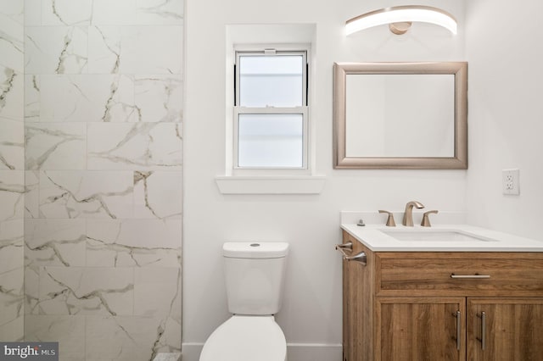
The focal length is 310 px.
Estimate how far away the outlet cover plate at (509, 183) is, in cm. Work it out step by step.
Endpoints: (510, 169), (511, 195)
Physical size ≈ 11.3 cm
Size in the image = √((511 − 510)² + (195 − 169)²) = 26 px
Distance from the camera = focal length × physical size ÷ size in the image = 310 × 11.3 ÷ 26 = 134.7 cm
